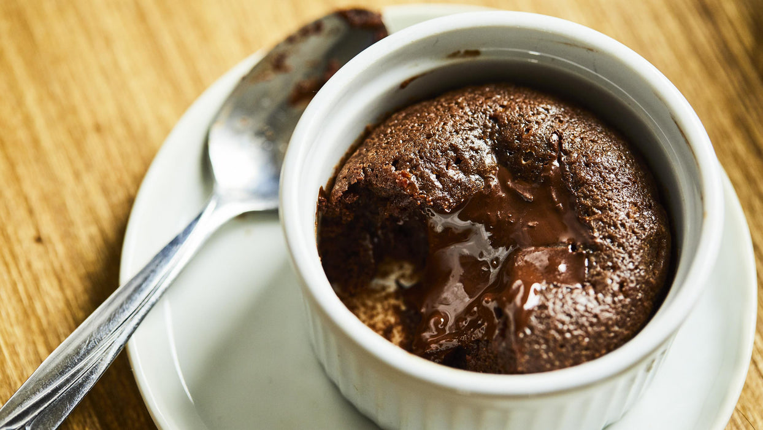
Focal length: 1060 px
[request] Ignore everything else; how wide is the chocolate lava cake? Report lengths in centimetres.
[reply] approximately 7.3cm
